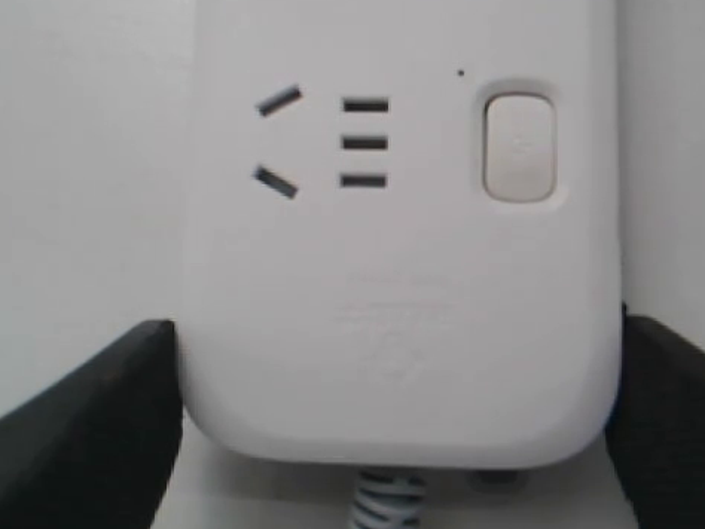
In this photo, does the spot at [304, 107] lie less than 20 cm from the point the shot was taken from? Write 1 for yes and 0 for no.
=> 1
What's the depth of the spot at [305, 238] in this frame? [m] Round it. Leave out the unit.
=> 0.11
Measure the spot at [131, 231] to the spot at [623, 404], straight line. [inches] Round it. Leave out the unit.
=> 4
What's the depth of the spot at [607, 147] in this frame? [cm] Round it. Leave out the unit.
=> 11
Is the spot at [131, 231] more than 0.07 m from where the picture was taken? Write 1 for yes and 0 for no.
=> 1
